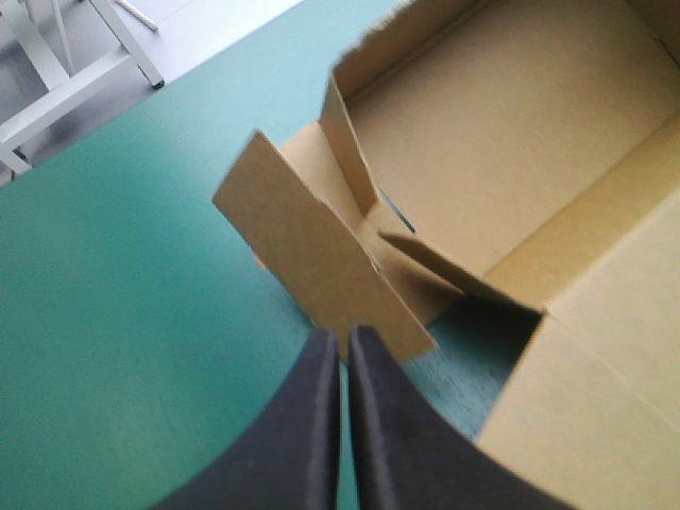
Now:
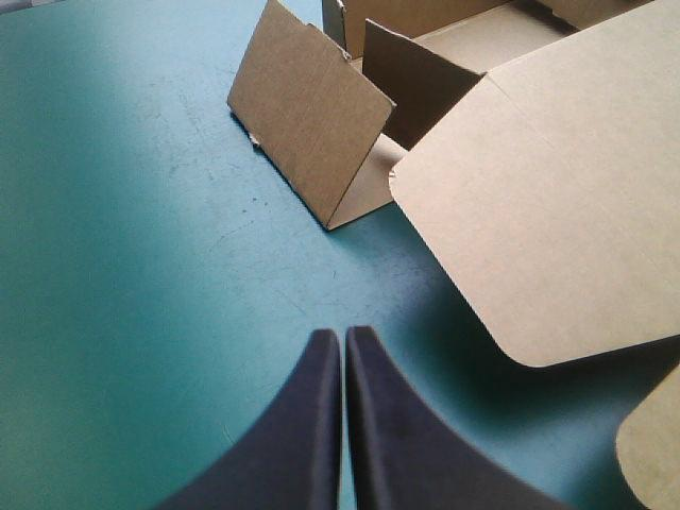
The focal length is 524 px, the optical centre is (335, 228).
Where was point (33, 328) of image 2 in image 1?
out of view
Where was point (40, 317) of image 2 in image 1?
out of view
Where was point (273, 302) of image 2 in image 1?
out of view
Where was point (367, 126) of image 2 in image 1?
[406, 337]
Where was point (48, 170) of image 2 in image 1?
[112, 388]
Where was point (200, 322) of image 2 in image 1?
out of view
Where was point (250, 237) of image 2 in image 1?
hidden
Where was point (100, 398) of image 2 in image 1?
out of view
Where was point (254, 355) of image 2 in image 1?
out of view
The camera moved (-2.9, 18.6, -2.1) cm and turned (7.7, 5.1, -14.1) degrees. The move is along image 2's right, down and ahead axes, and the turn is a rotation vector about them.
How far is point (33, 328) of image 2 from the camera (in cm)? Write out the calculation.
In image 1: out of view, so can't triangulate
Depth ≈ 33.2 cm
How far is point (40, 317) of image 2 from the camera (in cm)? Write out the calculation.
In image 1: out of view, so can't triangulate
Depth ≈ 33.7 cm
